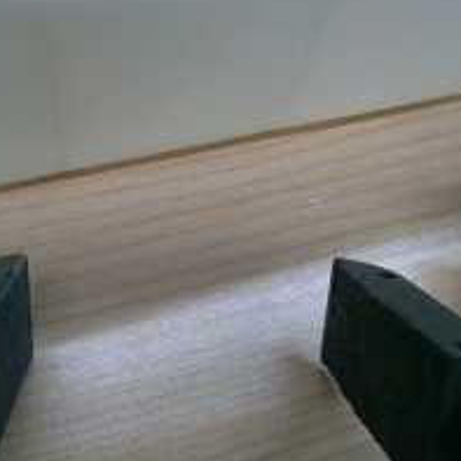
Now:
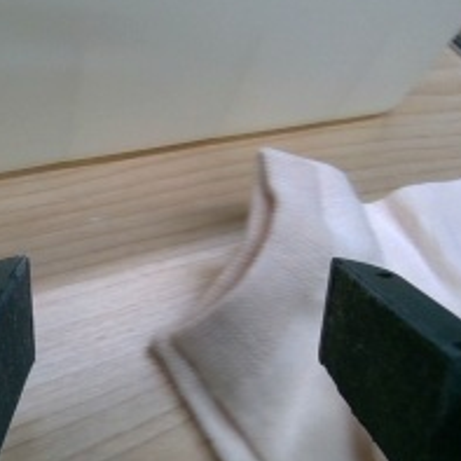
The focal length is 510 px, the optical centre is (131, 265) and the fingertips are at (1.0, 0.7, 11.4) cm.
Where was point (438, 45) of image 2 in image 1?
out of view
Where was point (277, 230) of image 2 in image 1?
out of view
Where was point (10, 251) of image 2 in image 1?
[219, 239]
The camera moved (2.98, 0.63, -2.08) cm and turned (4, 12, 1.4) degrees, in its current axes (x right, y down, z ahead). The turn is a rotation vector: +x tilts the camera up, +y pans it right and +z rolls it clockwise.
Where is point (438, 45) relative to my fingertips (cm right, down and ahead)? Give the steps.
In image 1: out of view, so can't triangulate
Depth by eye ≈ 19.5 cm
Right of the camera ≈ 11.9 cm
Down from the camera ≈ -8.5 cm
From the fingertips = (right, down, depth) − fingertips = (11.9, -8.5, 19.5) − (1.0, 0.7, 11.4) = (10.9, -9.2, 8.1) cm
If I closed now, would that point be between the fingertips? no
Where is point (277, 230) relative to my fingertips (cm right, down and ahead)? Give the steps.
In image 1: out of view, so can't triangulate
Depth by eye ≈ 12.9 cm
Right of the camera = (x − centre x) × depth ÷ focal length = (277 − 131) × 12.9 ÷ 510 = 3.7 cm
Down from the camera = (y − centre y) × depth ÷ focal length = (230 − 265) × 12.9 ÷ 510 = -0.9 cm
From the fingertips = (right, down, depth) − fingertips = (3.7, -0.9, 12.9) − (1.0, 0.7, 11.4) = (2.7, -1.6, 1.5) cm
If I closed now, would that point be between the fingertips? no
